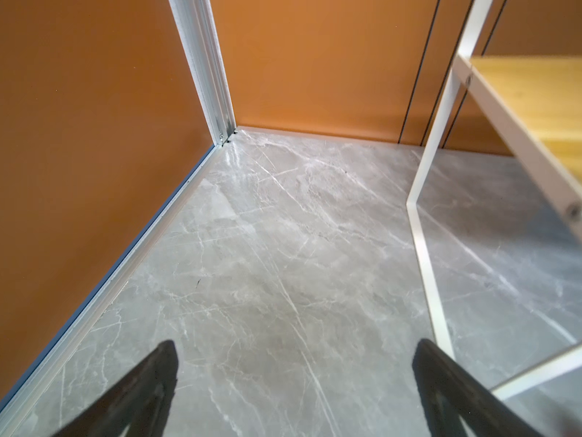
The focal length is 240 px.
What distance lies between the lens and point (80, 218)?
0.282 m

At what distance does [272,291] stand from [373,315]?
99 mm

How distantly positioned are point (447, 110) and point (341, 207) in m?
0.149

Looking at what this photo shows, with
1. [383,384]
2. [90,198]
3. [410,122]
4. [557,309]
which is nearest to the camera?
[383,384]

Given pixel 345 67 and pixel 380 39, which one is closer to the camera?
pixel 380 39

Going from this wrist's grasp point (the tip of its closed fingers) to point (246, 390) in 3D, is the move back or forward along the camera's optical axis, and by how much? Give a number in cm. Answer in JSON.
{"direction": "forward", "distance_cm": 10.5}

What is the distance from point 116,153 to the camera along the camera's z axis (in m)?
0.308

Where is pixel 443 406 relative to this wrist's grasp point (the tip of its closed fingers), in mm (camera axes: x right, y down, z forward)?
(48, 8, -16)

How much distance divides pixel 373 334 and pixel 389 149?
0.280 m

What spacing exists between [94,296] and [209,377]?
0.640 feet

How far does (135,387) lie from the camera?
2.87 inches

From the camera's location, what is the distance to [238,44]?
0.397m

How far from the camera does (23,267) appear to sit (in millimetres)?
241

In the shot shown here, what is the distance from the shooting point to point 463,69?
0.625 ft

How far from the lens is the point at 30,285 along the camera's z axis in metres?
0.249

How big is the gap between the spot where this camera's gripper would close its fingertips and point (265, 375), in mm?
134

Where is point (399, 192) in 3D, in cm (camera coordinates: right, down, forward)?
(14.8, -3.4, 33.0)

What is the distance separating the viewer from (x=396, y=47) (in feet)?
1.116

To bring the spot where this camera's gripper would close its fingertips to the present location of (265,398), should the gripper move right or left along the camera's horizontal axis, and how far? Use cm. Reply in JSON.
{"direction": "left", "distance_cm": 2.1}

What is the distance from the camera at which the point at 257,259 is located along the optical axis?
10.90 inches

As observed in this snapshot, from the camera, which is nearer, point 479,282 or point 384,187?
point 479,282

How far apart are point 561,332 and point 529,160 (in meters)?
0.190

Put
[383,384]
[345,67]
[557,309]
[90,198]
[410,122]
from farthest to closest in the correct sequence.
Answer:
[410,122], [345,67], [90,198], [557,309], [383,384]

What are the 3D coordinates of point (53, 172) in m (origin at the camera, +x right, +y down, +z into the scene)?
(-0.237, -0.044, 0.250)

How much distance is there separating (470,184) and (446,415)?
0.338 metres

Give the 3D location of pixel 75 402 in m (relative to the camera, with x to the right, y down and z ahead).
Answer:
(-0.172, 0.138, 0.203)

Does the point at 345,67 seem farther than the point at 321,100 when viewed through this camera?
No
